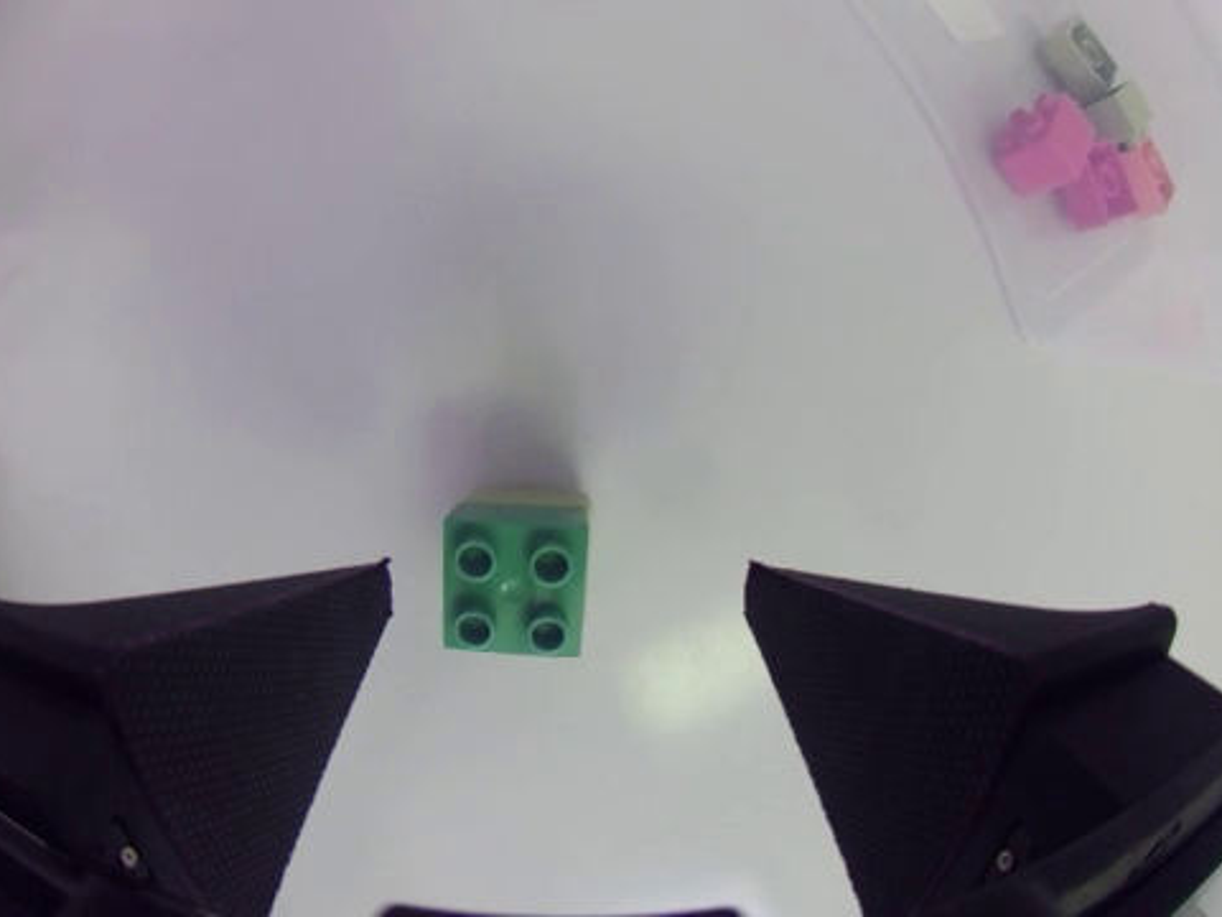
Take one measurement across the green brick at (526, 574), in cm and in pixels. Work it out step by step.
Real size: about 3.0 cm
Edge pixels: (444, 574), (584, 574)
Size in the image = 584 - 444 = 140 px
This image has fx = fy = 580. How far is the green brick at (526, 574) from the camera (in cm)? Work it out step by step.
Distance from the camera = focal length * real size / size in the image = 580 * 3.0 / 140 = 12.4 cm
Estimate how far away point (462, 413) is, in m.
0.16
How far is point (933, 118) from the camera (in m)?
0.15
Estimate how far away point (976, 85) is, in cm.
15.4
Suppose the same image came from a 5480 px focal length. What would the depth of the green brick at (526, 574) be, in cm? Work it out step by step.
Distance from the camera = focal length * real size / size in the image = 5480 * 3.0 / 140 = 117.4 cm
